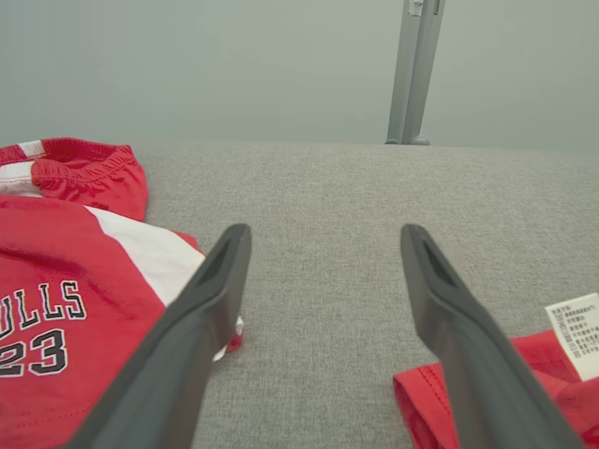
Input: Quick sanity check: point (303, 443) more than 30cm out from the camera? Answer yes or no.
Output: no
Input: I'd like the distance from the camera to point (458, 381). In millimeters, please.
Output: 71mm
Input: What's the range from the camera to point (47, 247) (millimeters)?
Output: 232mm
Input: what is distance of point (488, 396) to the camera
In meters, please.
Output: 0.061m
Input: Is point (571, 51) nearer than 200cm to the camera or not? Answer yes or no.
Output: yes
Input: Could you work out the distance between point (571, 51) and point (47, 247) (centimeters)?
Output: 83.7cm
